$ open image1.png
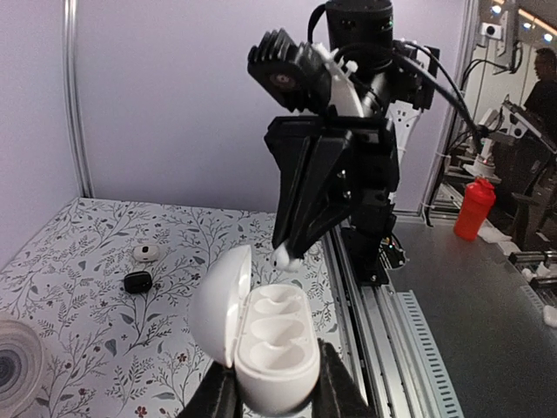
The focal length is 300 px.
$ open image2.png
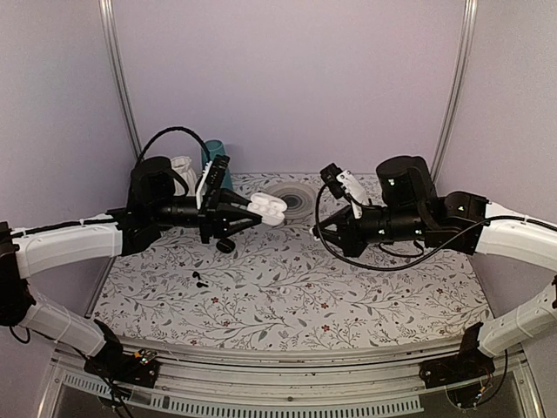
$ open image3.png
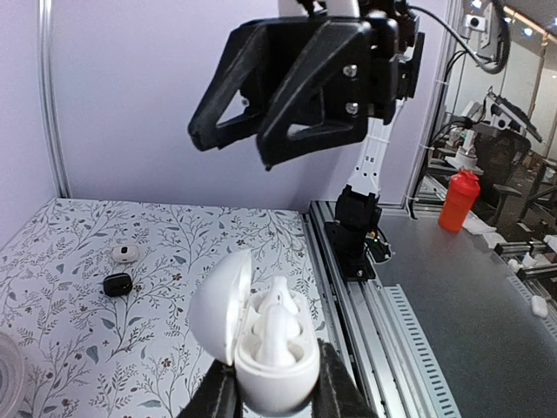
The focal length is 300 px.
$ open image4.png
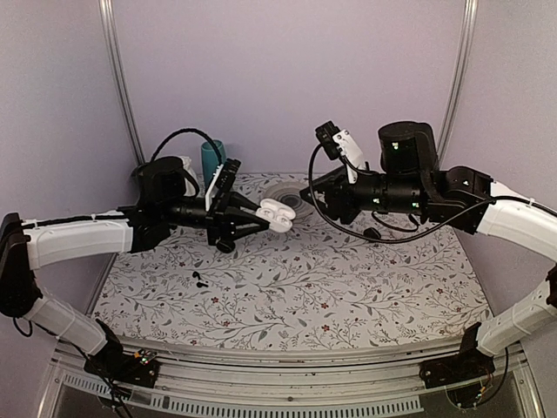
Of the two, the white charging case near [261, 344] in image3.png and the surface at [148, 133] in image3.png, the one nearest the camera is the white charging case near [261, 344] in image3.png.
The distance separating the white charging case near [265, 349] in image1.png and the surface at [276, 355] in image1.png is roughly 0.3 cm.
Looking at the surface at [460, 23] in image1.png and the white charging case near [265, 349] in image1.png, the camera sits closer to the white charging case near [265, 349] in image1.png.
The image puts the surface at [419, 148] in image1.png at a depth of 73.2 cm.
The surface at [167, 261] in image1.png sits 56.2 cm from the camera.
